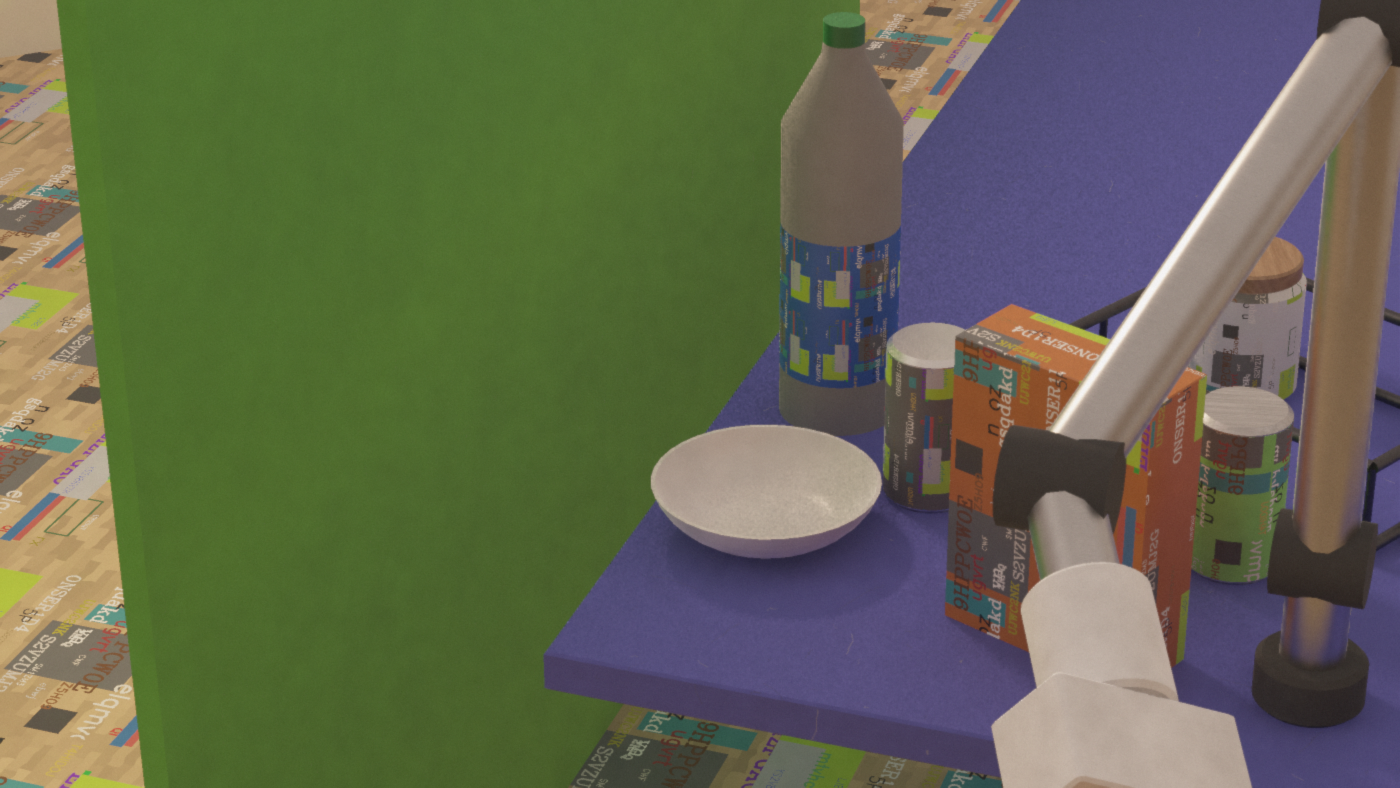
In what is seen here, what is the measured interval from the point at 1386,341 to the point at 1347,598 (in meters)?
0.556

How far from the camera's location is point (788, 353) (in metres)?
2.243

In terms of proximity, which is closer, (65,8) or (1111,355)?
(1111,355)

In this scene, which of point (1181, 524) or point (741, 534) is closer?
point (1181, 524)

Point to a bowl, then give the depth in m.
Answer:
(766, 489), 2.171 m

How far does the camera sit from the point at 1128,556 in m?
1.901

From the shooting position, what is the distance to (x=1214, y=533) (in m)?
2.046

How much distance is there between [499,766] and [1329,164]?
1269mm

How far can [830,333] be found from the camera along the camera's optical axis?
7.258ft

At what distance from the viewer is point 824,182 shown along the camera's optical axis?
2.157 meters

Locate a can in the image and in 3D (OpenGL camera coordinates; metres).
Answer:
(1240, 483), at (0.359, -0.060, -2.022)

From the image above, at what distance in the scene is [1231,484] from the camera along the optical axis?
6.640 ft

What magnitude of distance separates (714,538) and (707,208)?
110.8 cm

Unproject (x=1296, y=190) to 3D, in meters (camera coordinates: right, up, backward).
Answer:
(0.325, 0.111, -1.654)

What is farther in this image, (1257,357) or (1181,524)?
(1257,357)

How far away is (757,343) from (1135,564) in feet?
4.917

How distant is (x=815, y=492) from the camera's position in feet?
7.091

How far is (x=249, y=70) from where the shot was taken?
2.099 meters

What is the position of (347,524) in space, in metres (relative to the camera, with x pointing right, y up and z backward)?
(-0.276, -0.102, -2.378)
